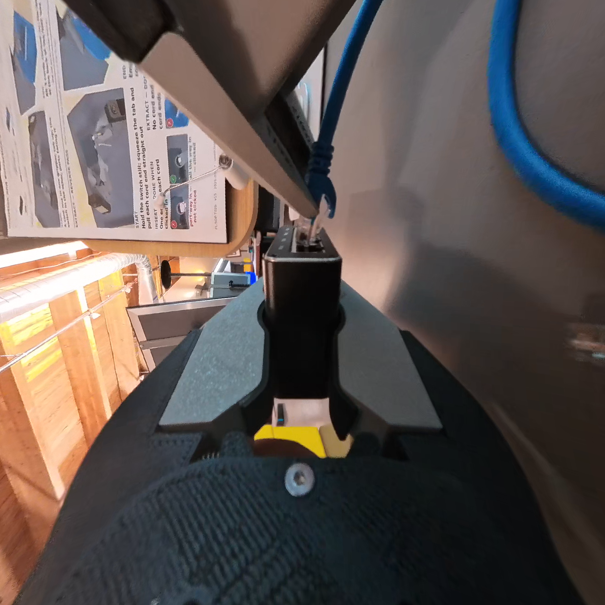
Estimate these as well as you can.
[INFO] pixel 38,369 depth value: 327.9 cm
[INFO] Euclidean distance pixel 200,384 to pixel 77,140: 34.0 cm
[INFO] pixel 20,575 distance from viewpoint: 293.7 cm
[INFO] pixel 77,140 depth (from camera): 26.4 cm
[INFO] camera depth of pixel 579,273: 6.2 cm
[INFO] pixel 247,329 range from camera: 9.3 cm
[INFO] d(pixel 20,575, pixel 534,99): 544.2 cm
